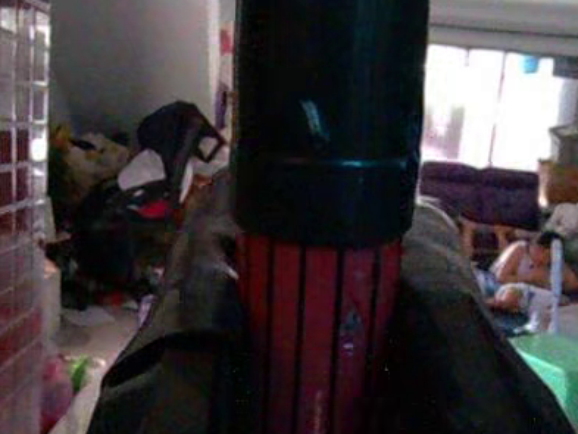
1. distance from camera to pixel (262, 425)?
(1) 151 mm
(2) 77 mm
(2) 77 mm
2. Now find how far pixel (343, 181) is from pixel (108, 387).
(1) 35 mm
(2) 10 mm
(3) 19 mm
(1) 35 mm
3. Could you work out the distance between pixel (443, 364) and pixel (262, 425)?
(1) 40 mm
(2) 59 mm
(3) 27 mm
(3) 27 mm
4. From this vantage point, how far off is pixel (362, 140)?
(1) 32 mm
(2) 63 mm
(2) 63 mm
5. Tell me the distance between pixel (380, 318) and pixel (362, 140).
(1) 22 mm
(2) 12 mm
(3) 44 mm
(1) 22 mm
